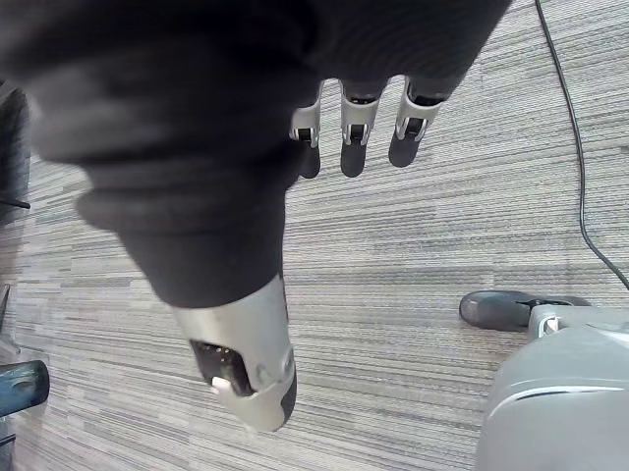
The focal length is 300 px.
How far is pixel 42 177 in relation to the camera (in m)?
1.328

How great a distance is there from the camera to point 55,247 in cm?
121.4

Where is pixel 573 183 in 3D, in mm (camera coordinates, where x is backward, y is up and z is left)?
(-472, 99, -425)

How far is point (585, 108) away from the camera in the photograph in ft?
1.549

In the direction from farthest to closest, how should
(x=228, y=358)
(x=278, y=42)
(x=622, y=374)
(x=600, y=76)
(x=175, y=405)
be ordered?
(x=175, y=405) > (x=600, y=76) > (x=622, y=374) > (x=228, y=358) > (x=278, y=42)

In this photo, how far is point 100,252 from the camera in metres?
1.061

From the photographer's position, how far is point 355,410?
585 mm

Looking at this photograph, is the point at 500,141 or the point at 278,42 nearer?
the point at 278,42

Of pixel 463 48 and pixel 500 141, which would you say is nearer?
pixel 463 48

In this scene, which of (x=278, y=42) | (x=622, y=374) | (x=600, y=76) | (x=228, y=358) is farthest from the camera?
(x=600, y=76)

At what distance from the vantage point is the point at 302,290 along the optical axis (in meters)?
0.661

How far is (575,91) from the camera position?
18.87 inches

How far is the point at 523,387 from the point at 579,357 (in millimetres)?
45

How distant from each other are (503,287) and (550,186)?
181 mm

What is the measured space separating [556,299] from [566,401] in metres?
0.389

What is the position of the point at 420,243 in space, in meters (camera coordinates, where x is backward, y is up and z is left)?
(-0.560, 0.002, -0.212)

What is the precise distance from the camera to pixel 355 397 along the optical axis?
23.13 inches

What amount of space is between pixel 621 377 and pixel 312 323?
518 millimetres

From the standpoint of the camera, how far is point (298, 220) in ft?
2.244

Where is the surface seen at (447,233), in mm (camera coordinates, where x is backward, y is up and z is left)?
(-543, 22, -255)

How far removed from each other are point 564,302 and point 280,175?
22.78 inches

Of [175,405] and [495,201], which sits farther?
[175,405]

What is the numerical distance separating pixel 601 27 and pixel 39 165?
1938 mm
